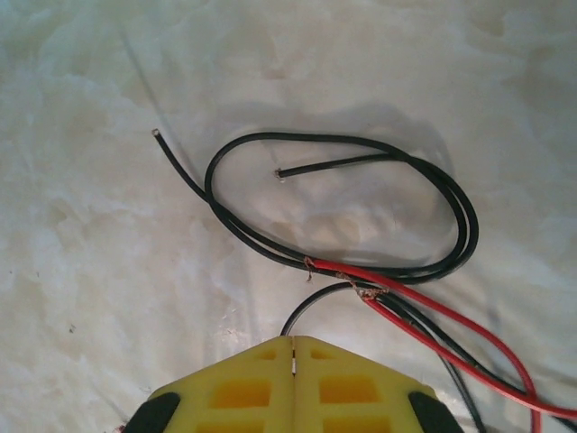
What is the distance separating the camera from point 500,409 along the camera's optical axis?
5.77 inches

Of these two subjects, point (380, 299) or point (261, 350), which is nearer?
point (261, 350)

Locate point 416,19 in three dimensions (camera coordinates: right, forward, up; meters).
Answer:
(0.051, 0.140, 0.080)

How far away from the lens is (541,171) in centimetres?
13.4

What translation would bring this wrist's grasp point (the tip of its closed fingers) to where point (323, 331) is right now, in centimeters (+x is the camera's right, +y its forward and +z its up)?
(1.5, 7.1, -1.6)

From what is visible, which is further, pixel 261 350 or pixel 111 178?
pixel 111 178

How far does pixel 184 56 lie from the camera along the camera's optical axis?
169mm

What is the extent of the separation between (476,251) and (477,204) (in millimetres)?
19

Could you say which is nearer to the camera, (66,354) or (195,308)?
(195,308)

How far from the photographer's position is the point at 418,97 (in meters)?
0.14

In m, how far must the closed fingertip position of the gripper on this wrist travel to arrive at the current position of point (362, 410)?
0.04

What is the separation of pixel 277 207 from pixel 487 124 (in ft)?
0.30

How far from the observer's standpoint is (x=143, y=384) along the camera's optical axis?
19.5cm

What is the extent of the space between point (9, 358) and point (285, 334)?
0.606ft

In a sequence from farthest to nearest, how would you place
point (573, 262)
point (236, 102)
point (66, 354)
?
point (66, 354) → point (236, 102) → point (573, 262)

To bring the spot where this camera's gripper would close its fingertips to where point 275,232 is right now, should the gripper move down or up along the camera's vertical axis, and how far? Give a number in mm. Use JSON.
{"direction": "up", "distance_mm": 30}

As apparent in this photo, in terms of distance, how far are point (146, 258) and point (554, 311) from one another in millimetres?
186

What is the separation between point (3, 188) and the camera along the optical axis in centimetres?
20.9

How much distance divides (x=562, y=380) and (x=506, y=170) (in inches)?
3.38

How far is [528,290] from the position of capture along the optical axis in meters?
0.14

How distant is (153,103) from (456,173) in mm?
145

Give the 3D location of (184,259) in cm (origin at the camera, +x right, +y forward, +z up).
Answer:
(-5.3, 18.0, -2.0)

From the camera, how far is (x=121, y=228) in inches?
7.42

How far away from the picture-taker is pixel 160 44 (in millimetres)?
171

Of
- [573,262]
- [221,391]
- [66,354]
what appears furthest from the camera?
[66,354]

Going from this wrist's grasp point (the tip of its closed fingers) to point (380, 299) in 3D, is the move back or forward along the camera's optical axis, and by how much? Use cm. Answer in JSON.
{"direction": "forward", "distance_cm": 6.1}

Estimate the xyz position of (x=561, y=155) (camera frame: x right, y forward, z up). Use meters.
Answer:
(0.102, 0.132, 0.024)
